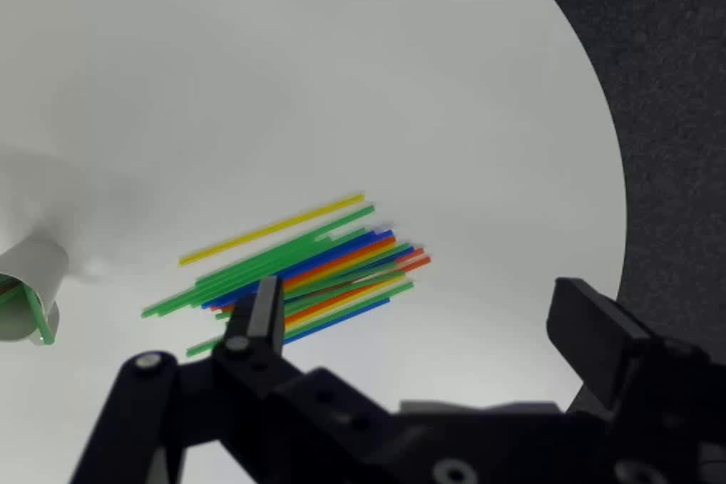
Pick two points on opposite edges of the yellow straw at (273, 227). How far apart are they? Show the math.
Actual size ≈ 24.8 cm
Endpoints: (179, 262), (364, 195)
Apparent size = √((364 - 179)² + (262 - 195)²) = 197 px
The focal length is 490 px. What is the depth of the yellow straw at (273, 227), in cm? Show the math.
Distance = focal length × actual size / apparent size = 490 × 24.8 / 197 = 61.7 cm
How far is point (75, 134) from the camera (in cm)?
54.2
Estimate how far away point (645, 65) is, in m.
1.29
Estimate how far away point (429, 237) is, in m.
0.64
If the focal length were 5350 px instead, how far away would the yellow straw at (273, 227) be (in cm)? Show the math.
Distance = focal length × actual size / apparent size = 5350 × 24.8 / 197 = 673.5 cm
